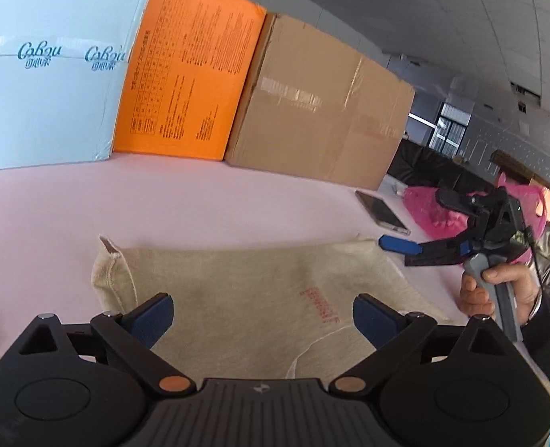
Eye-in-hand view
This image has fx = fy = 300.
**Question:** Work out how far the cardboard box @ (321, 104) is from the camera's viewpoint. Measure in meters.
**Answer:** The depth is 0.520 meters.

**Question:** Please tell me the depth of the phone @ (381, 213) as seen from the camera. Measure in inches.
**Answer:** 21.2 inches or so.

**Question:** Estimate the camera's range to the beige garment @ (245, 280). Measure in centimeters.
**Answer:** I'd say 22.7 centimeters.

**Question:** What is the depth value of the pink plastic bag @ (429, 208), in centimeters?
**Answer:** Estimated at 63.6 centimeters.

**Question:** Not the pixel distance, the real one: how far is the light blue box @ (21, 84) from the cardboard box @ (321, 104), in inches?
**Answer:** Approximately 18.9 inches.

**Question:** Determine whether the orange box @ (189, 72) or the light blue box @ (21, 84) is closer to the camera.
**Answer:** The light blue box, I think.

